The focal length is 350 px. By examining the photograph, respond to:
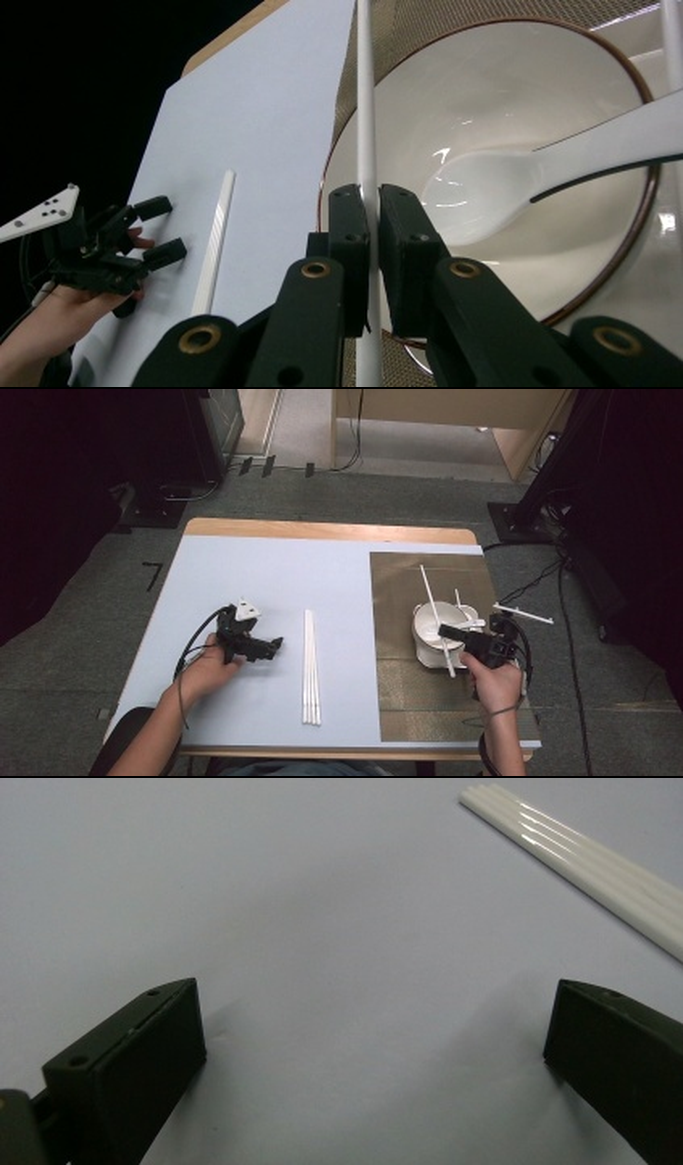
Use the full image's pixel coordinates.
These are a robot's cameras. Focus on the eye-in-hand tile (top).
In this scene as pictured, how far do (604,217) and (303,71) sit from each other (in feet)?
0.918

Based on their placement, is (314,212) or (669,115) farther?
(314,212)

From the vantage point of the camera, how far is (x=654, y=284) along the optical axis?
4.80 inches

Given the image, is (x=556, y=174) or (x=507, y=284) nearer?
(x=556, y=174)

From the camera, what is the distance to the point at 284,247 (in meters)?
0.273

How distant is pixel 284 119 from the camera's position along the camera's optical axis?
0.333m

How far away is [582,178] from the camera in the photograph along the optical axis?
0.302 ft

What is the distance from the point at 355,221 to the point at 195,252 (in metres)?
0.331

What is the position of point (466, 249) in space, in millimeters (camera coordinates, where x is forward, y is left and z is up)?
(157, -56, -25)

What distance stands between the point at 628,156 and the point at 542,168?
0.097 ft

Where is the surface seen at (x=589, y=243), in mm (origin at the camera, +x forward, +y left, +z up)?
(130, -93, -19)

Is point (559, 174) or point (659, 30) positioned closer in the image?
point (559, 174)

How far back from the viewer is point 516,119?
0.147 metres

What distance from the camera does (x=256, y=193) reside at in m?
0.325

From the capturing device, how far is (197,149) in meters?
0.462

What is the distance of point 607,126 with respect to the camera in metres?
0.087

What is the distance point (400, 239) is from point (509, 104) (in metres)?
0.101

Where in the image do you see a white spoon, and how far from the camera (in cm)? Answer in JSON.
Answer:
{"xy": [498, 173], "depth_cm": 13.8}
